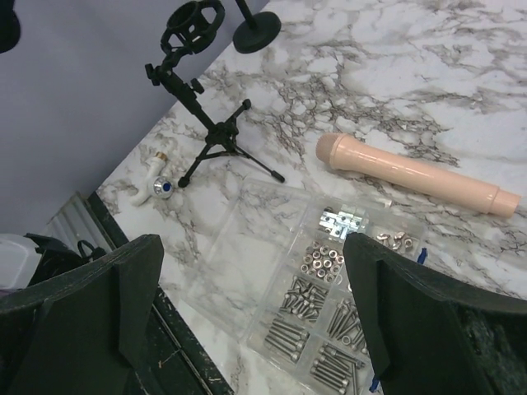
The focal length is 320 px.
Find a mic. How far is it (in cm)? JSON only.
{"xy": [341, 151], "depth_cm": 41.1}
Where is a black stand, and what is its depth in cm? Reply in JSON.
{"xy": [260, 28], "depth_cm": 66.6}
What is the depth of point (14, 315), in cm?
6.3
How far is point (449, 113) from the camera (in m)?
0.42
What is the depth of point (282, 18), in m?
0.68
